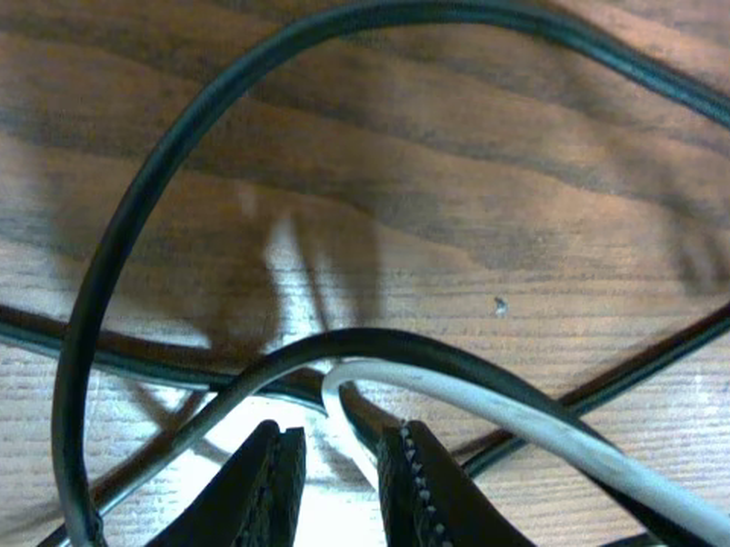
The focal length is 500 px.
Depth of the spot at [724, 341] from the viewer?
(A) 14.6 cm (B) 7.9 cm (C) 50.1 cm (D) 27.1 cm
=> (A)
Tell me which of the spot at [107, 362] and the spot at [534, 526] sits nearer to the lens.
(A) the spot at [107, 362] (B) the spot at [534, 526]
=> (A)
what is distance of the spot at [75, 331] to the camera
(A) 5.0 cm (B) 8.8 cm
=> (B)
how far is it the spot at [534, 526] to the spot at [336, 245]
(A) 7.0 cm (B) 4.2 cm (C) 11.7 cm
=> (C)
